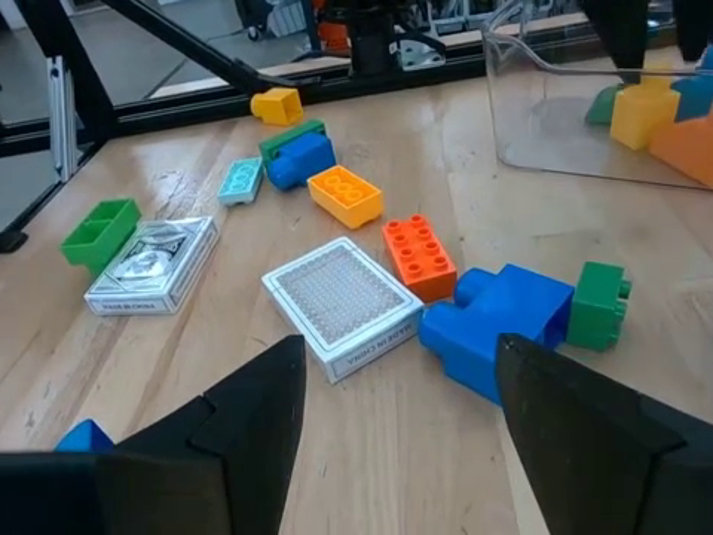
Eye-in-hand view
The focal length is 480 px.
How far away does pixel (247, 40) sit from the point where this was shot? 345.7 centimetres
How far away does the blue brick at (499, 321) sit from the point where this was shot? 23.3 centimetres
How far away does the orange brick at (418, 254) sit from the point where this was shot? 30.1 centimetres
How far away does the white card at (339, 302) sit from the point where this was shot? 28.4 centimetres
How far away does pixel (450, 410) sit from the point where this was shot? 23.6 centimetres
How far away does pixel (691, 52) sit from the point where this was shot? 34.9 centimetres
